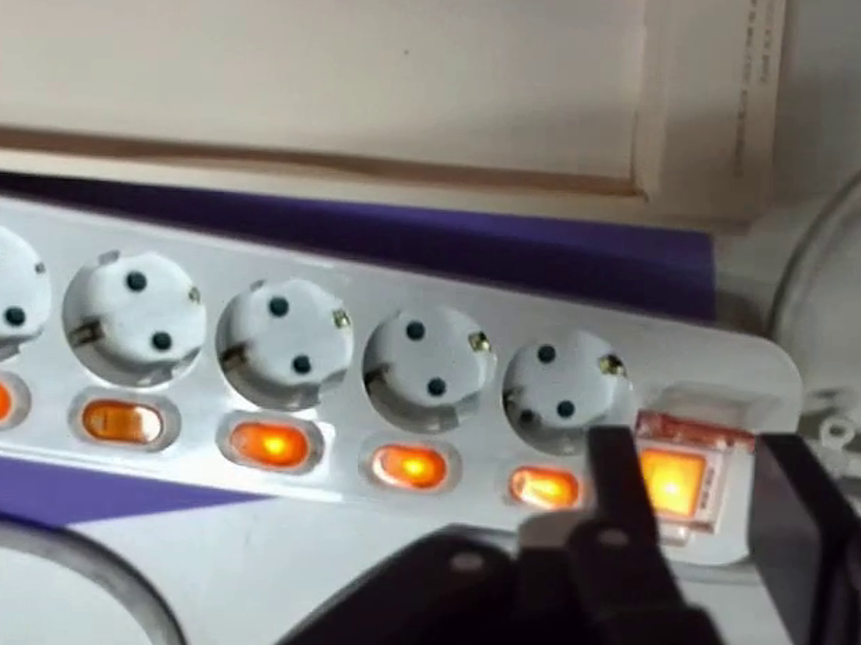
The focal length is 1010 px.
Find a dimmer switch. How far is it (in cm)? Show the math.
Location: (119, 421)
Edge pixels: (80, 417), (163, 428)
Size in pixels = √((163 − 80)² + (428 − 417)²) = 84 px
Real size ≈ 2.3 cm
Depth = focal length × real size / size in pixels = 1010 × 2.3 / 84 = 27.7 cm
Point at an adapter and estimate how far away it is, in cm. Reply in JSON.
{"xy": [214, 282], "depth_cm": 28.6}
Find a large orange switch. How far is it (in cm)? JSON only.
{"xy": [675, 482], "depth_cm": 31.8}
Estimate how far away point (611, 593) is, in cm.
11.4
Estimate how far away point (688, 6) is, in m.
0.303
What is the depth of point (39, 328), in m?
0.297
